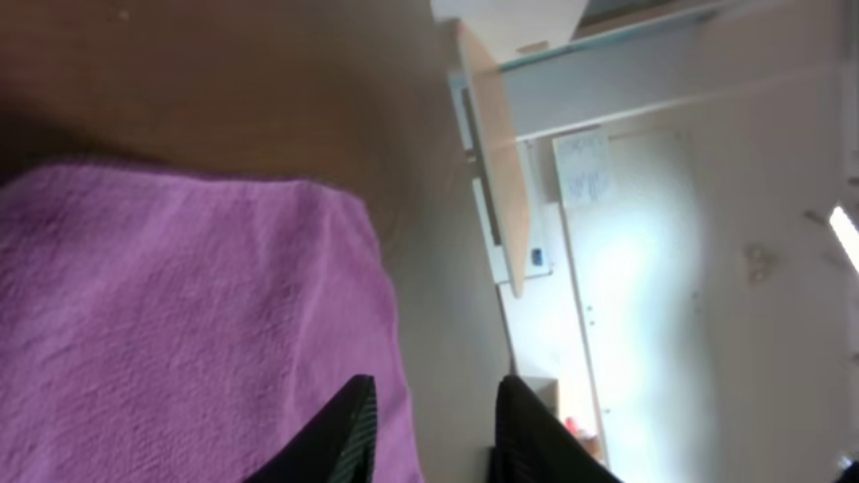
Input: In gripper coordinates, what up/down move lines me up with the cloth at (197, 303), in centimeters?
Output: Down 3.1 cm.
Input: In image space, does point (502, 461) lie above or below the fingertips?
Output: Below.
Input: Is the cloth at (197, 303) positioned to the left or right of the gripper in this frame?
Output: Left.
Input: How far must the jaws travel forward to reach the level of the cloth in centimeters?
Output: 8.1 cm.
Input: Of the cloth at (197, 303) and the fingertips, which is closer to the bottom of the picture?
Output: The fingertips.
